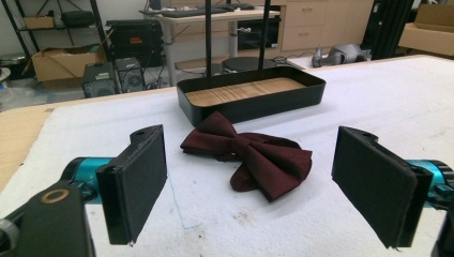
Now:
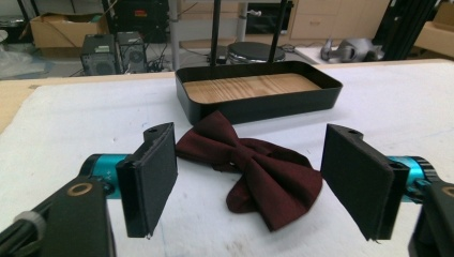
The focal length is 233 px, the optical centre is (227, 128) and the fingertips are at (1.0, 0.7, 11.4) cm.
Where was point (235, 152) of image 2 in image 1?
[234, 142]
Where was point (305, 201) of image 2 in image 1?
[297, 175]
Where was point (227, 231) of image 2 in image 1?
[233, 205]
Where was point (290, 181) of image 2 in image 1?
[283, 160]
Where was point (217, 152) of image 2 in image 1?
[219, 144]
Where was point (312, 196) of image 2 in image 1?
[302, 170]
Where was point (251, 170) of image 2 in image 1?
[249, 155]
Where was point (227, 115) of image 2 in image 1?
[225, 114]
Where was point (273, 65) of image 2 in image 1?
[263, 72]
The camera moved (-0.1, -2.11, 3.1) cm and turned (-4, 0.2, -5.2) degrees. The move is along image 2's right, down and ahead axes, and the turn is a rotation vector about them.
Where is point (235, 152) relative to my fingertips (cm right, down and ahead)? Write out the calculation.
In image 1: (234, 142)
Lens distortion: small
With the camera's turn undone = (234, 142) rotated by (4, -0.2, 5.2) degrees = (233, 126)
Shift in y = 126 − 152 = -26 px
Pixels from centre = 126 − 128 = -2 px
Depth = (focal length × move down − pixels from centre × move ahead) ÷ shift = (233 × (-2.11) − (-2) × 3.1) ÷ (-26) = (-491.63 − (-6.2)) ÷ (-26) = -485.43 ÷ (-26) = 18.7 cm
Right of the camera = (x − centre x) × depth ÷ focal length = (235 − 227) × 18.7 ÷ 233 = 0.6 cm
Down from the camera = (y − centre y) × depth ÷ focal length = (152 − 128) × 18.7 ÷ 233 = 1.9 cm
From the fingertips = (right, down, depth) − fingertips = (0.6, 1.9, 18.7) − (1.0, 0.7, 11.4) = (-0.4, 1.2, 7.3) cm
Would closing now pinch that exact spot? no
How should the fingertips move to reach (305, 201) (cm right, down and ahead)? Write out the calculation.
In image 1: (297, 175)
Lens distortion: small
With the camera's turn undone = (297, 175) rotated by (4, -0.2, 5.2) degrees = (291, 164)
Shift in y = 164 − 201 = -37 px
Pixels from centre = 164 − 128 = 36 px
Depth = (focal length × move down − pixels from centre × move ahead) ÷ shift = (233 × (-2.11) − 36 × 3.1) ÷ (-37) = (-491.63 − 111.6) ÷ (-37) = -603.23 ÷ (-37) = 16.3 cm
Right of the camera = (x − centre x) × depth ÷ focal length = (305 − 227) × 16.3 ÷ 233 = 5.5 cm
Down from the camera = (y − centre y) × depth ÷ focal length = (201 − 128) × 16.3 ÷ 233 = 5.1 cm
From the fingertips = (right, down, depth) − fingertips = (5.5, 5.1, 16.3) − (1.0, 0.7, 11.4) = (4.5, 4.4, 4.9) cm
Would closing now pinch that exact spot? no
